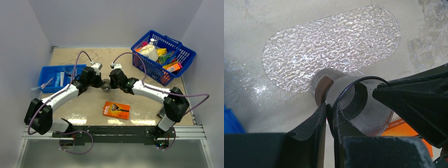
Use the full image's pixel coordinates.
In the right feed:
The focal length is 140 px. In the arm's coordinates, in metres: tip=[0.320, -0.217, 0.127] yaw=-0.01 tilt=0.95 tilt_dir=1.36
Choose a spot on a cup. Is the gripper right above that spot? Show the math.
Cup: pixel (364, 105)
Going straight down, the gripper lands at: (317, 102)
Error right in the picture ≈ 0.056 m
Error up in the picture ≈ -0.001 m
Picture right, in the arm's axes = (cos(yaw), sin(yaw)) = (cos(-0.01), sin(-0.01)) = (1.000, -0.010)
Picture up, in the arm's axes = (-sin(yaw), cos(yaw)) = (0.010, 1.000)
Move = error right * picture right + error up * picture up = 0.056 * (1.000, -0.010) + (-0.001) * (0.010, 1.000) = (0.056, -0.002) m
Goal = tip + move = (0.320, -0.217) + (0.056, -0.002) = (0.376, -0.219) m
Distance to move = sqrt(0.056^2 + (-0.002)^2) = 0.056 m
Lined up (within 0.02 m)? 0.056 >= 0.02, so no
